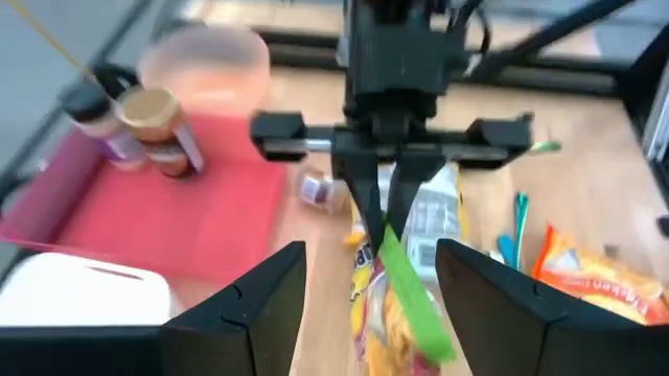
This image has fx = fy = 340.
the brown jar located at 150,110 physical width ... 53 mm
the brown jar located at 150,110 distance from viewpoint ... 346 mm
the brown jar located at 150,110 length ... 107 mm
